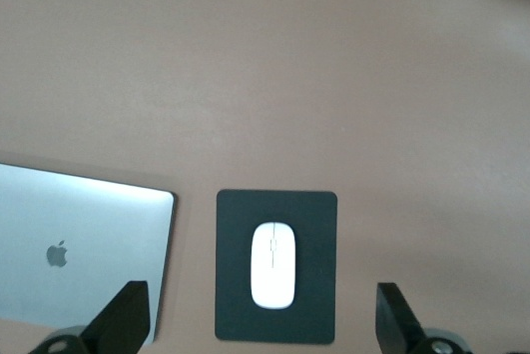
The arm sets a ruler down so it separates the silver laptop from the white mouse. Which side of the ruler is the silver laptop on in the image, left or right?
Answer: left
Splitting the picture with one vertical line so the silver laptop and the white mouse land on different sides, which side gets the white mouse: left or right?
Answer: right
